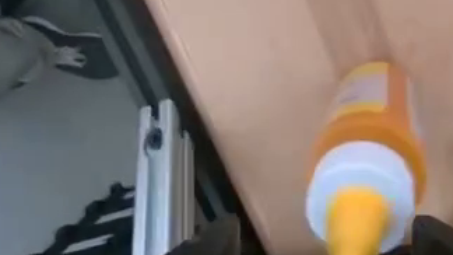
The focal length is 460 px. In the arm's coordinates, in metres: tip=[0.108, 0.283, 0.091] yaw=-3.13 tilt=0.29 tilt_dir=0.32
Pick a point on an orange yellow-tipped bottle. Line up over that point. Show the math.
Orange yellow-tipped bottle: at (368, 178)
Spot straight below the gripper: (377, 105)
Gap right in the picture ≈ 0.006 m
Gap up in the picture ≈ 0.010 m, after correcting for the viewing angle (in raw pixels, the point is below the landing spot)
Picture right, in the arm's axes = (cos(yaw), sin(yaw)) = (cos(-3.13), sin(-3.13)) = (-1.000, -0.012)
Picture up, in the arm's axes = (-sin(yaw), cos(yaw)) = (0.012, -1.000)
Move = gap right · picture right + gap up · picture up = 0.006 · (-1.000, -0.012) + 0.010 · (0.012, -1.000) = (-0.006, -0.010) m
Target = tip + move = (0.108, 0.283) + (-0.006, -0.010) = (0.102, 0.273) m
Length of the move = √((-0.006)² + (-0.010)²) = 0.012 m
Lined up to begin with (within 0.02 m)? 0.012 < 0.02, so yes
